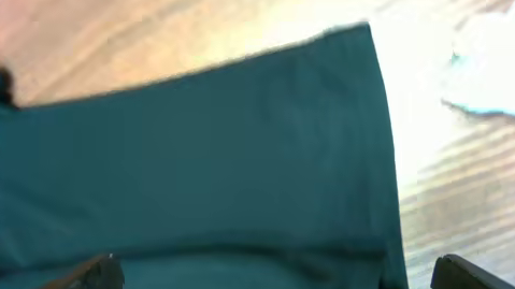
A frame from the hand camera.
Question: Is the target, the black garment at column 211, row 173, left or right of where the fingers are?
Answer: Left

Question: How much more must the gripper move forward for its fingers to be level with the black garment? Measure in meters.
Answer: 0.194 m

